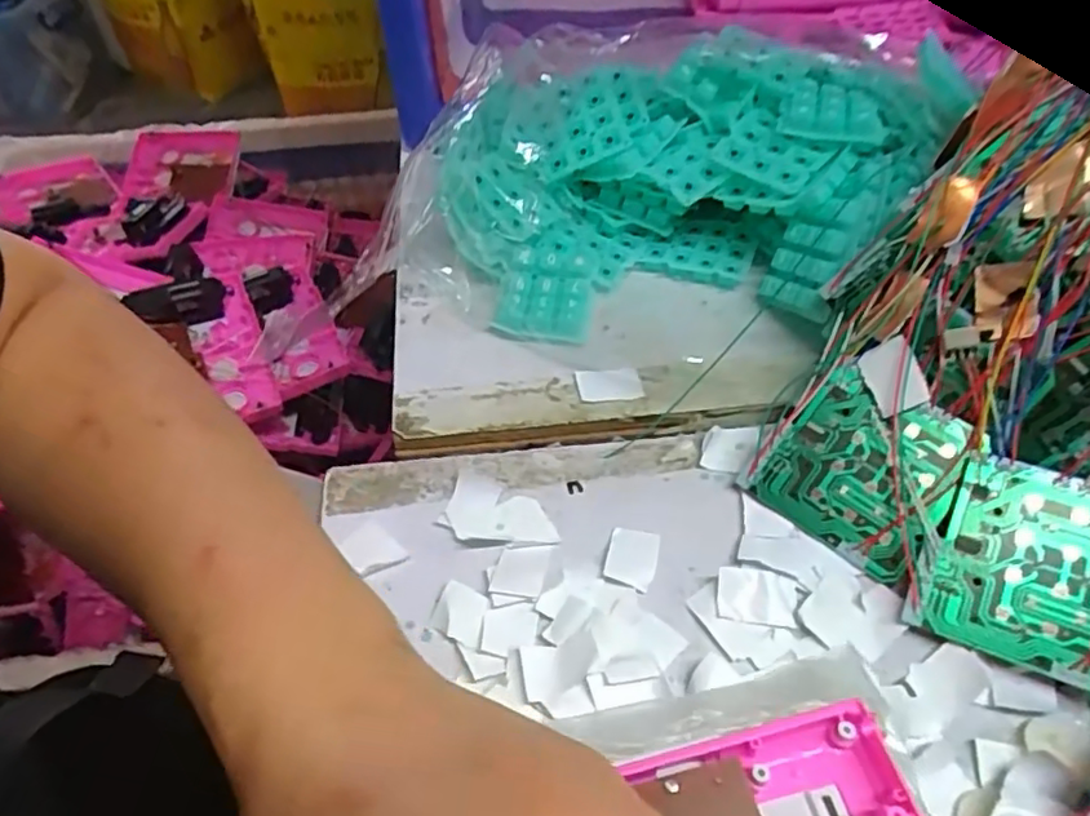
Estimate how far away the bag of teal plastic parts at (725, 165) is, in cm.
38.8
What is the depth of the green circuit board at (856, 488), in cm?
31.1
